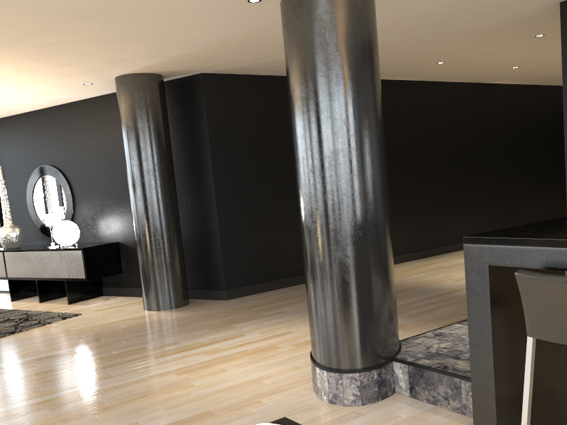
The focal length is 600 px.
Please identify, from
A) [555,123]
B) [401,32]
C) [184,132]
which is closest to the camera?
[401,32]

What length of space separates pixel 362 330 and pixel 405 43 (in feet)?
13.3

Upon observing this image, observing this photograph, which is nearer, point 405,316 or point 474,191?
point 405,316

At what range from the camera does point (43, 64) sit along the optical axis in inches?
243

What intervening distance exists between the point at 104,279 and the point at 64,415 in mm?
4845

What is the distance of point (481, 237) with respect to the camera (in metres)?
2.51

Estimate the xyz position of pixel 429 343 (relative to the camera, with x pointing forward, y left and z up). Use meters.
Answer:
(3.91, -0.97, -0.87)

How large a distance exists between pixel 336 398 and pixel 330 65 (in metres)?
1.96

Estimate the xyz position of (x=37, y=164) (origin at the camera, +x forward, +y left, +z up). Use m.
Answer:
(9.14, 3.66, 0.70)

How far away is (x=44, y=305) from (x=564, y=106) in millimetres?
6825

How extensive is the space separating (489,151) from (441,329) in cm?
673

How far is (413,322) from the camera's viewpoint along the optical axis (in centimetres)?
537

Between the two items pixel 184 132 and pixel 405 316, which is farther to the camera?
pixel 184 132

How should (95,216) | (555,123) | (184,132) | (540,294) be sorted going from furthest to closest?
(555,123) > (95,216) > (184,132) > (540,294)

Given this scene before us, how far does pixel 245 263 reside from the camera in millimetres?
7531

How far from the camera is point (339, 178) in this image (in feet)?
11.4

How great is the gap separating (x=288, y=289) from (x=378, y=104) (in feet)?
14.3

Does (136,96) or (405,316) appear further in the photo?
(136,96)

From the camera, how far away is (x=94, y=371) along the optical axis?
15.8 feet

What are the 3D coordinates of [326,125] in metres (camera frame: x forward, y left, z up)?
(3.46, -0.25, 0.50)

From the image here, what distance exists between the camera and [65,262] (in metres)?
8.05

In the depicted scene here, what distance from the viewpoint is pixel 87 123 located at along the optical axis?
8428 mm

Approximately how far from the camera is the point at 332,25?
3423 millimetres
